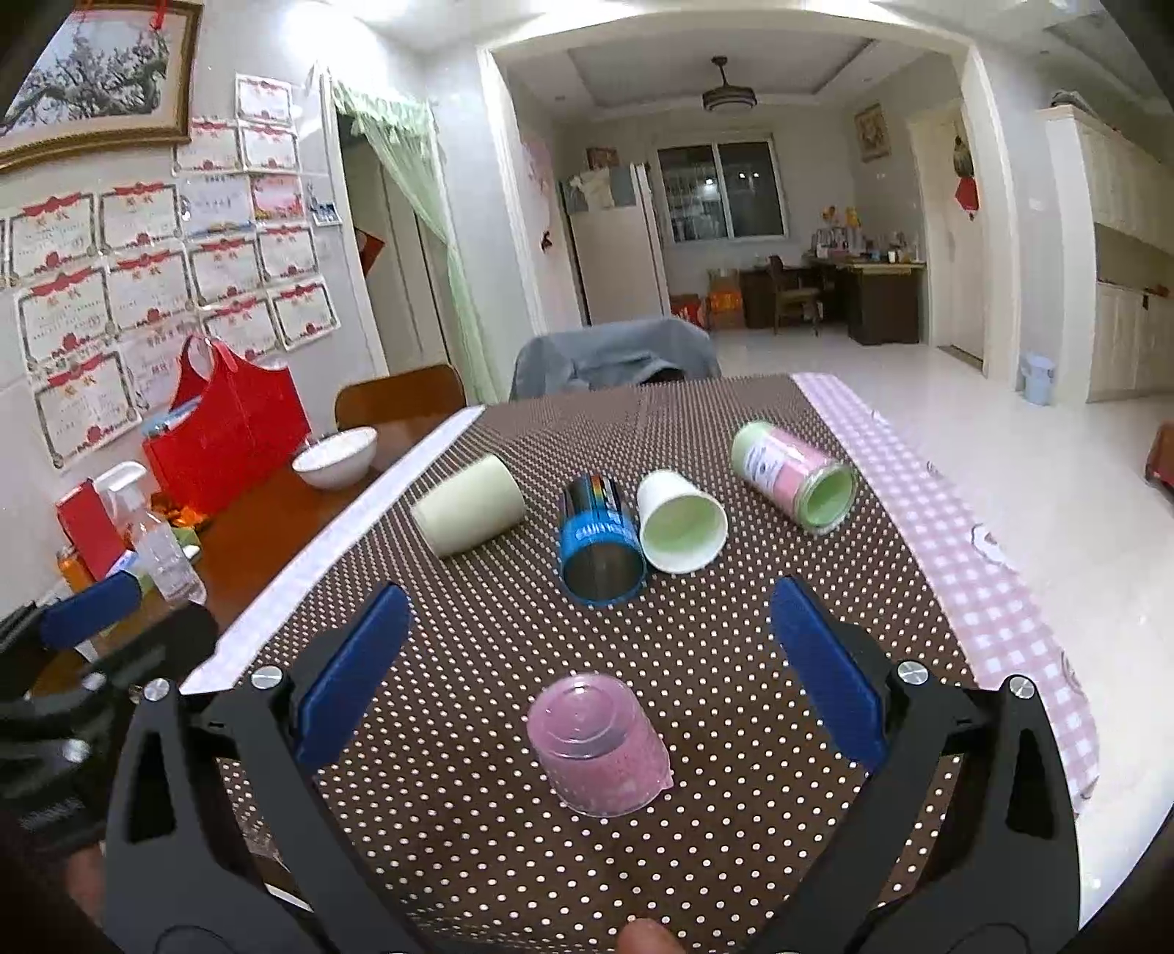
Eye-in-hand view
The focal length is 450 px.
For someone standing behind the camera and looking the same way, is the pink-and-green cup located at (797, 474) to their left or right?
right
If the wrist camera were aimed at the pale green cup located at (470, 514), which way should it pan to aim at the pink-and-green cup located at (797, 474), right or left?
right
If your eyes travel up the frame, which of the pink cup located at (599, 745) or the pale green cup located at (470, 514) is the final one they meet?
the pale green cup
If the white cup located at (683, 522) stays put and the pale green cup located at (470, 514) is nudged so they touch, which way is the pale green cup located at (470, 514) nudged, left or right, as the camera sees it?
right
